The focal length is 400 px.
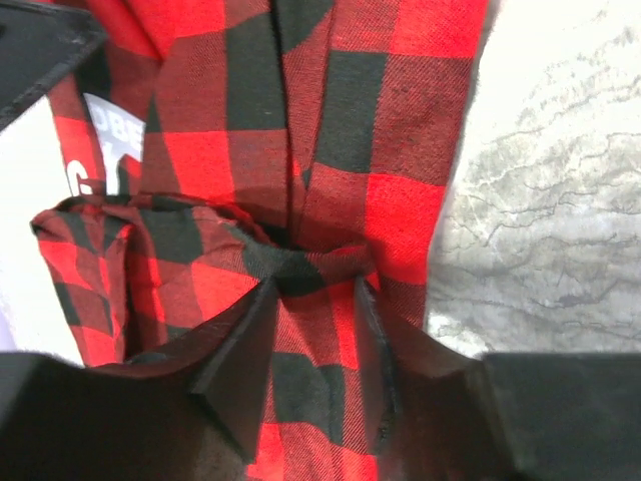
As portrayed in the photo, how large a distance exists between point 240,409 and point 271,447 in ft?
0.386

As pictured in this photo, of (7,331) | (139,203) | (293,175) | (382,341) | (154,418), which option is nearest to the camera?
(154,418)

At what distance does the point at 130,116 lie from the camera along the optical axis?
0.198m

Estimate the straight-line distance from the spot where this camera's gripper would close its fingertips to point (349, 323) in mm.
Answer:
20

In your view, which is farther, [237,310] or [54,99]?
[54,99]

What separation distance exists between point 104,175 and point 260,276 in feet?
0.498

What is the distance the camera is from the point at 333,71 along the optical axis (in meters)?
0.130

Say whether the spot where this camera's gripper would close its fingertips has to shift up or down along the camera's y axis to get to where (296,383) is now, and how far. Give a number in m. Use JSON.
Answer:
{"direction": "down", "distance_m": 0.045}

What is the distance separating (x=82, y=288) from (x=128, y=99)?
0.477 feet

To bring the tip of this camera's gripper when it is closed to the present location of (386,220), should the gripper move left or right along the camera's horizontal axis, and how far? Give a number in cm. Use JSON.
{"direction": "right", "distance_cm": 2.5}

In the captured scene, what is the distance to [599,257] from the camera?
110 mm

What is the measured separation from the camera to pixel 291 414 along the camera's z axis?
0.180 meters

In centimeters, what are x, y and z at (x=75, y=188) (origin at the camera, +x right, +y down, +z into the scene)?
(-18.4, -3.6, 28.3)

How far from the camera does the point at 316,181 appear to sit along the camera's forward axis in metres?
0.146

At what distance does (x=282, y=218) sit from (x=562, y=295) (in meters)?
0.102

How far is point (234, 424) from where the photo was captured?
3.44 inches

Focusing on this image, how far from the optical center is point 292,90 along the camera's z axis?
143mm

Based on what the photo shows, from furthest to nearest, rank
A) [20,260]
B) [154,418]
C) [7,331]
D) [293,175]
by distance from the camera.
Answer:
[7,331]
[20,260]
[293,175]
[154,418]

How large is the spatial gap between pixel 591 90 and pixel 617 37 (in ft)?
0.040

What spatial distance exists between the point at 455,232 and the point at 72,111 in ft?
0.776

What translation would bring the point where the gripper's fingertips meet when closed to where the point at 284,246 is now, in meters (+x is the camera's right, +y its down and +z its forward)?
(-0.013, -0.015, 0.015)

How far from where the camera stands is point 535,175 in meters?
0.113

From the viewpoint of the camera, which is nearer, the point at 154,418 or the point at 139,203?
the point at 154,418

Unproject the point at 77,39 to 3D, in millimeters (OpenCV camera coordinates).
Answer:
(-109, -87, 170)

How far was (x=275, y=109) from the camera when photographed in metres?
0.148

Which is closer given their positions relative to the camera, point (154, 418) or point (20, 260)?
point (154, 418)

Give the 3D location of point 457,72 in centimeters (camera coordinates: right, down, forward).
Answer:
(3.7, -4.7, 11.2)
